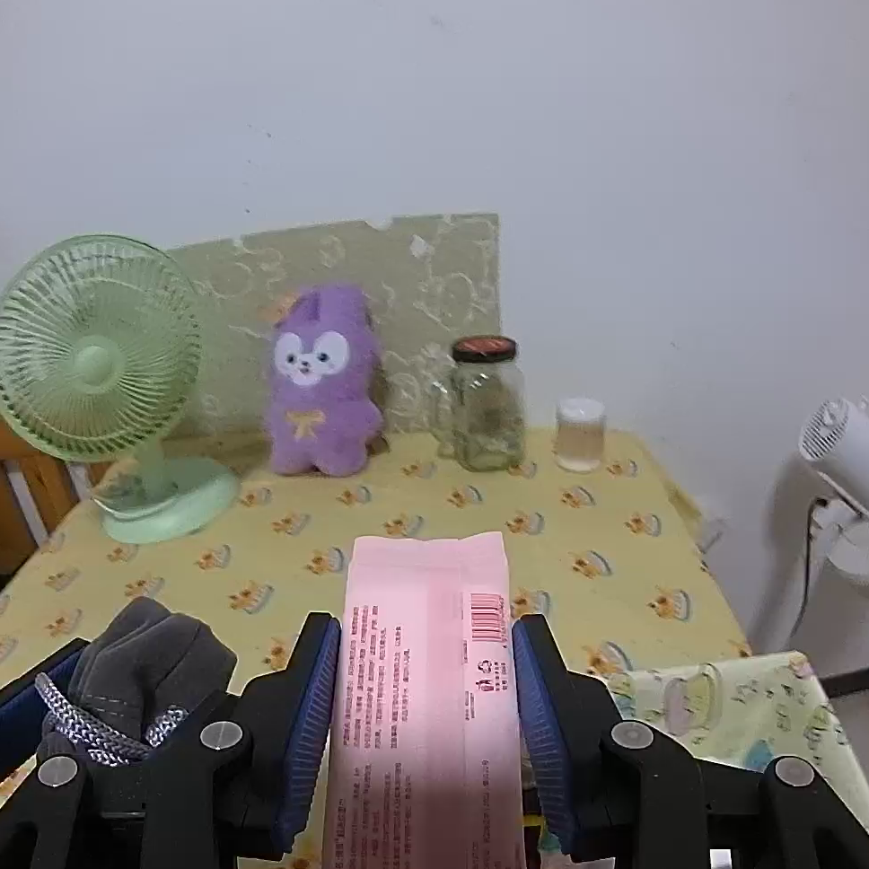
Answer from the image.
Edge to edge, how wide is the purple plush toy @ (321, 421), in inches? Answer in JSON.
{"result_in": 4.5}
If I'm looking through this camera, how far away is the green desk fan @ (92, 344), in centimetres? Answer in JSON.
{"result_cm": 39.8}
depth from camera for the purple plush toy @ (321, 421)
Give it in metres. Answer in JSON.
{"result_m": 0.607}
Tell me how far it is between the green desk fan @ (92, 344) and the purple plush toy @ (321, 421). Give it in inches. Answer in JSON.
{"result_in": 10.7}
